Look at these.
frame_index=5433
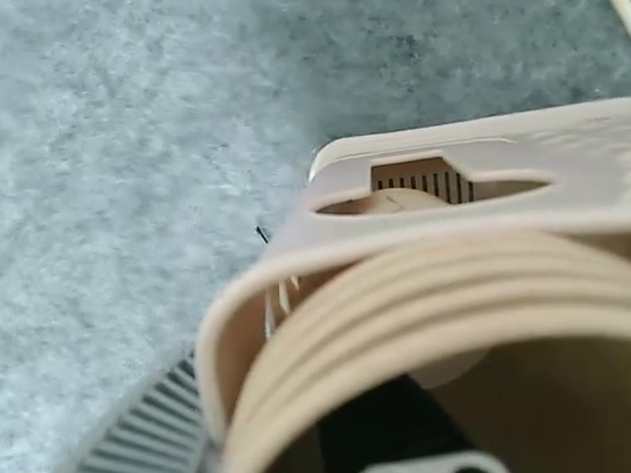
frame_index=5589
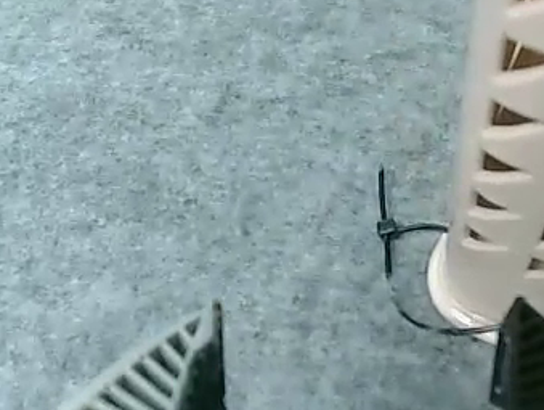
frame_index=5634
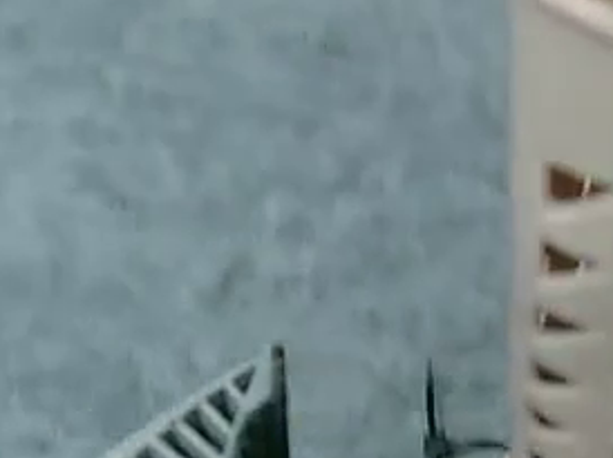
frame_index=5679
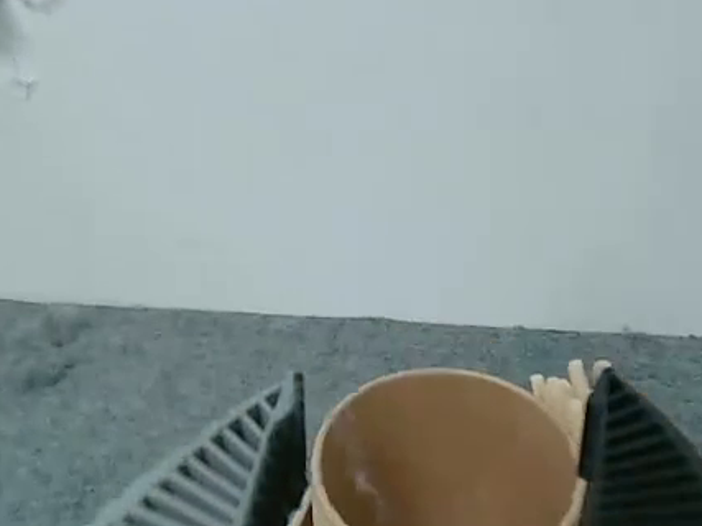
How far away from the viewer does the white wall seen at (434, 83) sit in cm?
53.1 cm
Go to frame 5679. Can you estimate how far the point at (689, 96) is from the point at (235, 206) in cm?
35.1 cm
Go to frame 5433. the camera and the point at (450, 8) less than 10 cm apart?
No
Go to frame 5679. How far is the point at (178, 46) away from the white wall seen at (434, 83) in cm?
19.5 cm
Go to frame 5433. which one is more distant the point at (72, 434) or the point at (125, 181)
The point at (72, 434)
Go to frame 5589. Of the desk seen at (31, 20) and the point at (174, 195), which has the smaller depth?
The point at (174, 195)
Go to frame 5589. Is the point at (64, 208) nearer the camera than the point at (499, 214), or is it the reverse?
The point at (499, 214)
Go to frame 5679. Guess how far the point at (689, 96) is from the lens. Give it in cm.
49.6 cm
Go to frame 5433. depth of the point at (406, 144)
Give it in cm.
22.6 cm
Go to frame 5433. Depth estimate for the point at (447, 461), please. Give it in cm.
7.8 cm
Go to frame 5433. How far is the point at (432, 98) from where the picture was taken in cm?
22.0 cm
